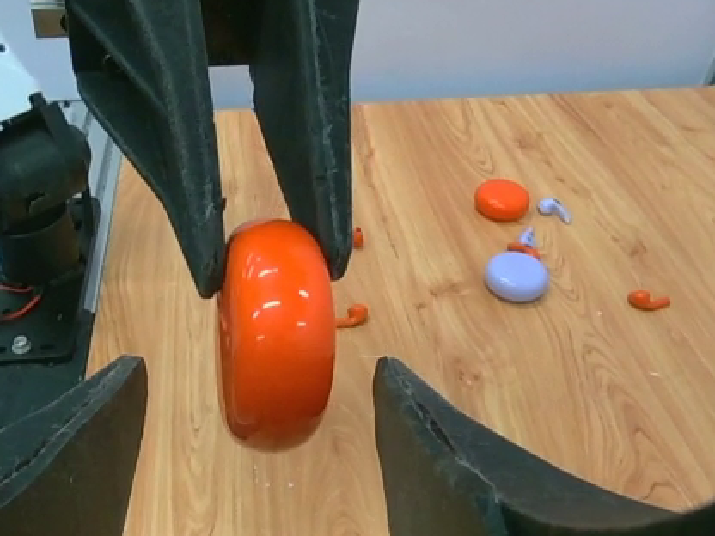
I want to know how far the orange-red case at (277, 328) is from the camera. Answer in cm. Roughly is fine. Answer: 12
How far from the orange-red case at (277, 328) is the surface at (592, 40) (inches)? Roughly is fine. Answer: 32
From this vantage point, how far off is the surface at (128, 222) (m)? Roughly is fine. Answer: 0.60
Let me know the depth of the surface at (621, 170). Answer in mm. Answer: 706
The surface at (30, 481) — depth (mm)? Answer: 78
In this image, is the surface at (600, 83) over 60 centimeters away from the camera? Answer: yes
